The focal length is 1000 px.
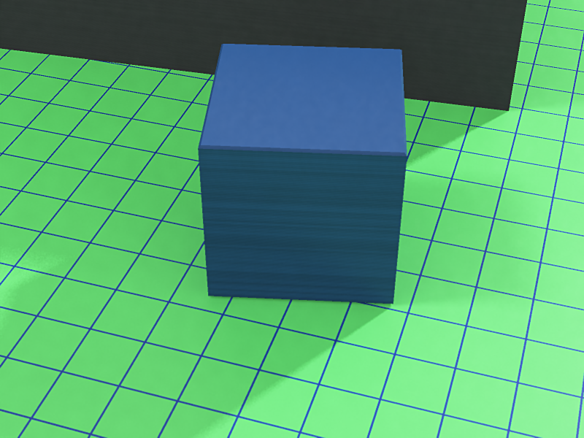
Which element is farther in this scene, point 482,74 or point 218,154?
point 482,74

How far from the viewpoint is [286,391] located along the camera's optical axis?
1.018ft

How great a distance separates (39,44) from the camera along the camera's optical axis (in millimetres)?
465

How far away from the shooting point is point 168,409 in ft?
1.00

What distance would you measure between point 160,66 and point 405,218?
149 millimetres

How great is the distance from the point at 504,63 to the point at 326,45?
0.08 metres

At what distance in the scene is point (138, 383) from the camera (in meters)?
0.31

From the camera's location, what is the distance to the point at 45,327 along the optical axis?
0.33m

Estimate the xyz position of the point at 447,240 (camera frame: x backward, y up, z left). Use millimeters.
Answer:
(-366, -8, -57)

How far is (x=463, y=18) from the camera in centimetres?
41.0

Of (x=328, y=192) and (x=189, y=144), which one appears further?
(x=189, y=144)

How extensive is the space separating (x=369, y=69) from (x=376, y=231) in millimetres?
57

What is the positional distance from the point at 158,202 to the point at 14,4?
0.14 metres

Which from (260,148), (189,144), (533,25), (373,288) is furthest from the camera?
(533,25)

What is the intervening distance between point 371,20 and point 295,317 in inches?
5.77

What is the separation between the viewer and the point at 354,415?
303 mm

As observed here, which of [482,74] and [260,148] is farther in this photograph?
[482,74]

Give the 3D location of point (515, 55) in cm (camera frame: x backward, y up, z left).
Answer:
(-41.5, 6.8, -9.2)

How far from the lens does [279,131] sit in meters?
0.31

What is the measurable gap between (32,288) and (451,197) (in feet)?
0.52

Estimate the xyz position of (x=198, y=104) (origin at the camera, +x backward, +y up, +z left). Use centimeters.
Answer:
(-43.5, 4.9, 4.0)

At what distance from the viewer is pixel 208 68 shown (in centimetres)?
45.3

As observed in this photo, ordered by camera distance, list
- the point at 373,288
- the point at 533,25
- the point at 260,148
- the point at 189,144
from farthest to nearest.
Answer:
1. the point at 533,25
2. the point at 189,144
3. the point at 373,288
4. the point at 260,148
